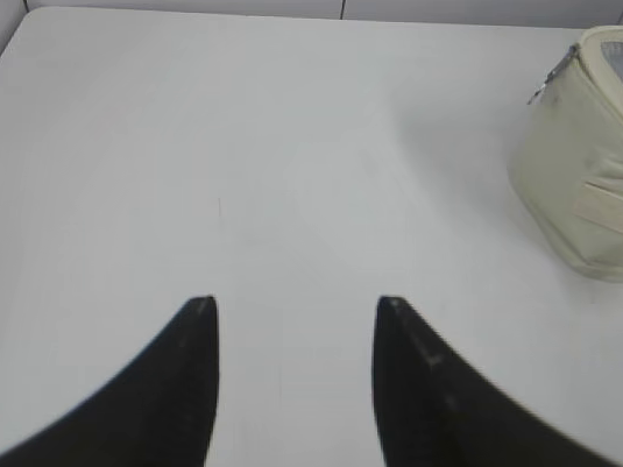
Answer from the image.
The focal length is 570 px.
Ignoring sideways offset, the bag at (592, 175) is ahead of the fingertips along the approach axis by 22.4 centimetres.
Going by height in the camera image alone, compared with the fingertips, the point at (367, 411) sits lower.
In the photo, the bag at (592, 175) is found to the right of the gripper.
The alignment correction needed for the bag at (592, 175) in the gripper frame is 17.9 centimetres right and 4.4 centimetres down.
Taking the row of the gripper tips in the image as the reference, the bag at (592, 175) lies above it.
